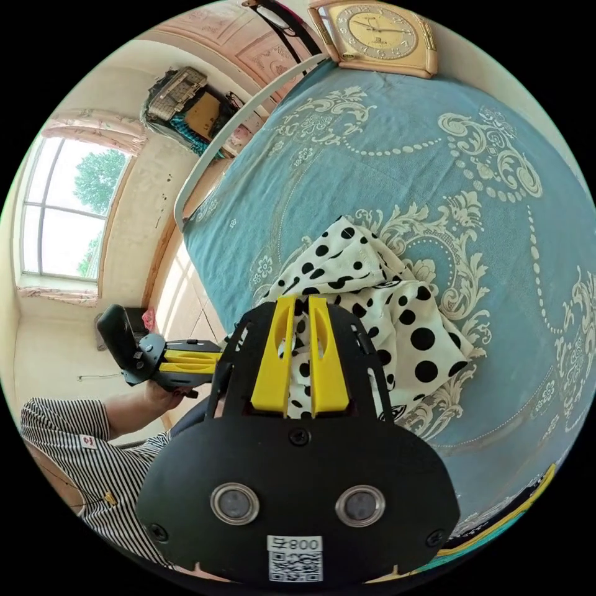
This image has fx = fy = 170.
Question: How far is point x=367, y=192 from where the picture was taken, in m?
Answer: 0.264 metres.

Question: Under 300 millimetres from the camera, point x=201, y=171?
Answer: No

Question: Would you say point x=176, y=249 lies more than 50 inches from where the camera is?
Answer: Yes

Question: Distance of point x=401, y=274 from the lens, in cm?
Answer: That's 21.3 centimetres.

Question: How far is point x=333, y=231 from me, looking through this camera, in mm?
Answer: Around 270 millimetres.

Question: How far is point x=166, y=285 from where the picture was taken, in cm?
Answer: That's 241.1 centimetres.

